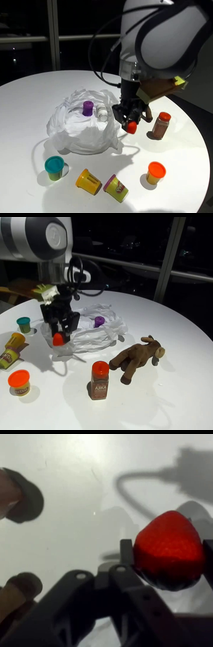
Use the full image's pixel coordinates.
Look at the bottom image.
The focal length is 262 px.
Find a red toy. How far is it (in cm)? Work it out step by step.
Location: (169, 546)
Edge pixels: (145, 527), (196, 583)
Size in pixels = √((196 - 145)² + (583 - 527)²) = 76 px
Real size ≈ 4.4 cm
Distance = focal length · real size / size in pixels = 262 · 4.4 / 76 = 15.2 cm
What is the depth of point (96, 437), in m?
0.260
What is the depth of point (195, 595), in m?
0.278
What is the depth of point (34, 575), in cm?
30.1
